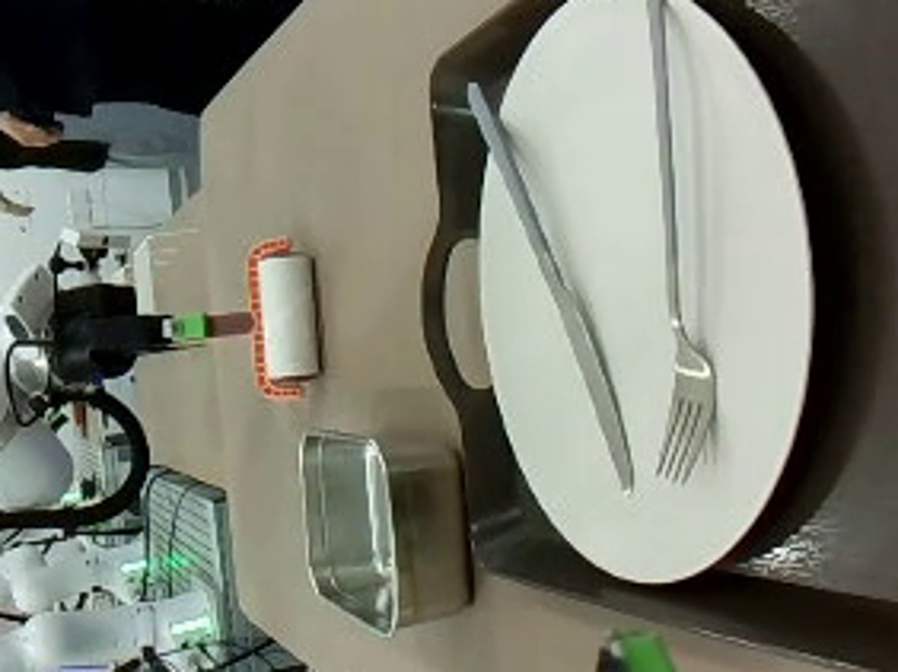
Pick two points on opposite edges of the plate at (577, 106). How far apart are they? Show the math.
Actual span ≈ 23.5 cm
Edge pixels: (648, 33), (648, 581)
Span in pixels = 581 - 33 = 548 px
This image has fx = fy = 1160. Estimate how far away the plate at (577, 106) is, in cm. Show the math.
Depth = focal length × actual span / span in pixels = 1160 × 23.5 / 548 = 49.7 cm
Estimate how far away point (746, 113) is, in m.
0.396
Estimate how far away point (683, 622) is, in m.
0.463
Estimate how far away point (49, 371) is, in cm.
110.1
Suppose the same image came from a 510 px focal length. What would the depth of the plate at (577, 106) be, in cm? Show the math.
Depth = focal length × actual span / span in pixels = 510 × 23.5 / 548 = 21.9 cm
